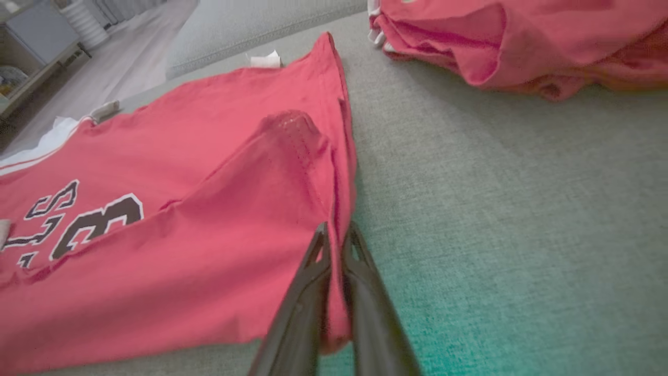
How far is pixel (108, 79) from me, looking through this camera in inches? No need to be exact. Digits only.
Answer:
65
What depth does the camera see pixel (422, 285) at in inches? No need to be exact. Digits only.
Answer:
4
How far into the scene is pixel (596, 135), counting from the camera in inches? No need to be exact. Digits only.
Answer:
5
Depth reading at pixel (123, 352) in inches? No need to be exact. Digits only.
Answer:
5
How far off is pixel (294, 66) from whoever took this picture in inches? No need to be exact. Digits only.
Answer:
8
How far back from the lens is pixel (594, 77) in inches? No need to be exact. Digits only.
Answer:
5
From pixel (422, 285), how far is pixel (294, 66) in inches? No need to be exact. Digits only.
Answer:
8
Not the pixel distance, the real one: how far is pixel (247, 361) from pixel (108, 79) in inches? No need to be exact. Digits only.
Answer:
92
